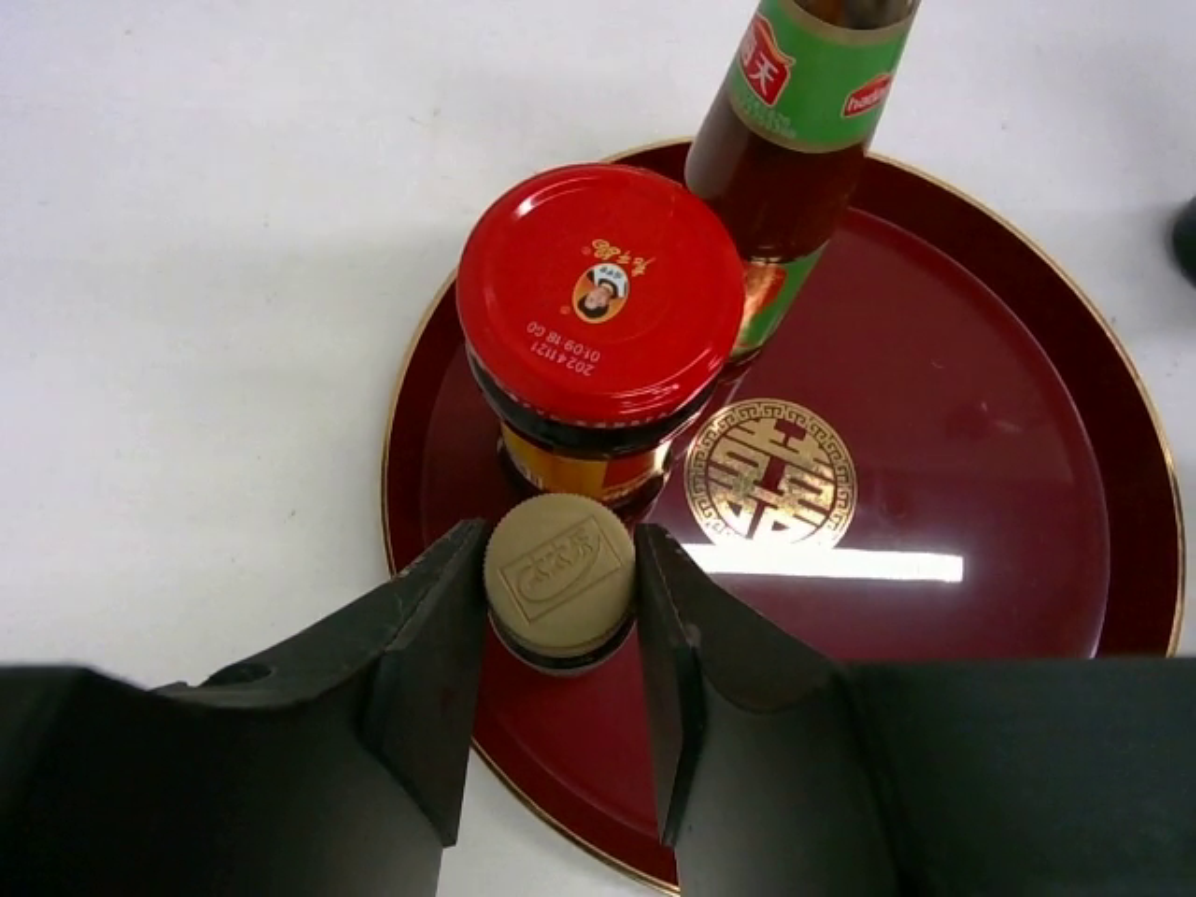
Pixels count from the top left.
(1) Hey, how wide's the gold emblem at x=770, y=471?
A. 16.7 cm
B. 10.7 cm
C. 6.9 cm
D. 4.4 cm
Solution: C.
